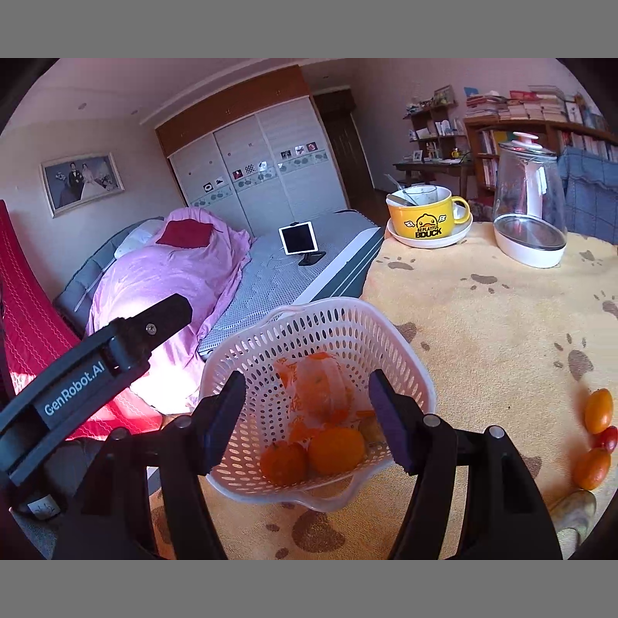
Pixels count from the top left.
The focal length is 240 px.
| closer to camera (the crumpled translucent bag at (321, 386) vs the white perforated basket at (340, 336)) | the crumpled translucent bag |
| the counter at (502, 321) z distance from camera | 204 millimeters |
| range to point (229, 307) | 1228 millimeters |
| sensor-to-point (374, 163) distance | 4051 millimeters |
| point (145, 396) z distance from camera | 1099 millimeters |
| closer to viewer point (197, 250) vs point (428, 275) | point (428, 275) |
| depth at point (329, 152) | 2863 millimeters |
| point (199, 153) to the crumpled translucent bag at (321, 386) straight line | 3927 millimeters |
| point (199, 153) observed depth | 2747 millimeters |
